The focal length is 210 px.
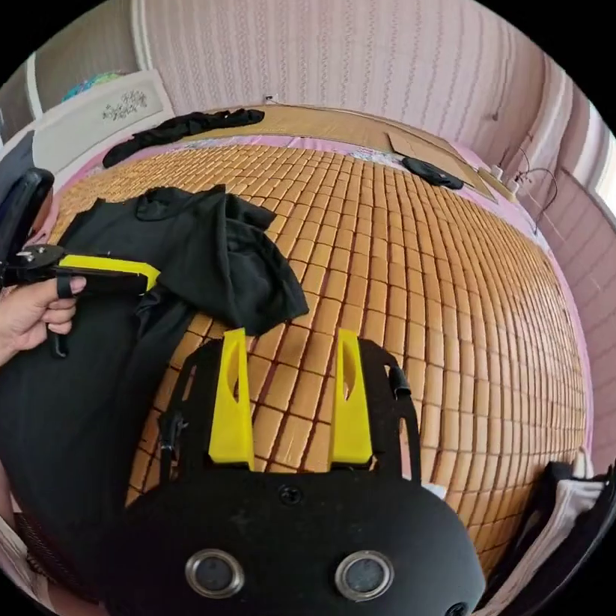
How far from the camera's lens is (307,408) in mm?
167

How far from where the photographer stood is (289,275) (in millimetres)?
222

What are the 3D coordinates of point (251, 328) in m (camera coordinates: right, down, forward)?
(-0.055, 0.020, 0.200)

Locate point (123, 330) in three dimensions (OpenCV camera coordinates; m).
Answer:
(-0.210, 0.021, 0.181)

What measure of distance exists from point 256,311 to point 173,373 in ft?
0.339

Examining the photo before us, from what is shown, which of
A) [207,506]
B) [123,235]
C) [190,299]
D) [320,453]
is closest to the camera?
[207,506]

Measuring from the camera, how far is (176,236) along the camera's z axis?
0.261m

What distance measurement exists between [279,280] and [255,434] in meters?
0.152

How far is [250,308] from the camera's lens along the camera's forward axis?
0.208 m

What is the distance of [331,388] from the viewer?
0.177 meters

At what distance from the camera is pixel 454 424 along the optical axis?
0.162 metres

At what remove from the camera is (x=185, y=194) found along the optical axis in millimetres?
313

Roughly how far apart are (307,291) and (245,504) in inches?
8.25

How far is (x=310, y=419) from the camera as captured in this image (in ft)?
0.531

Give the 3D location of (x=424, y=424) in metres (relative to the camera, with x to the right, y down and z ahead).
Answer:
(0.113, 0.105, 0.162)

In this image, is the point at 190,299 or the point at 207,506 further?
the point at 190,299

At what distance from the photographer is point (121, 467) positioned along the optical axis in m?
0.105

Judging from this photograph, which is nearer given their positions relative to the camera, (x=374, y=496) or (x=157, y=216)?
(x=374, y=496)

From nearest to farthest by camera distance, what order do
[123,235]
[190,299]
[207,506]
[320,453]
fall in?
[207,506] → [320,453] → [190,299] → [123,235]

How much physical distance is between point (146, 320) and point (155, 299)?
27mm

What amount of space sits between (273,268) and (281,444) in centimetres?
17.5

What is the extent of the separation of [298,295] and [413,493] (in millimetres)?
191

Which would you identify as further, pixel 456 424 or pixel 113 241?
pixel 113 241
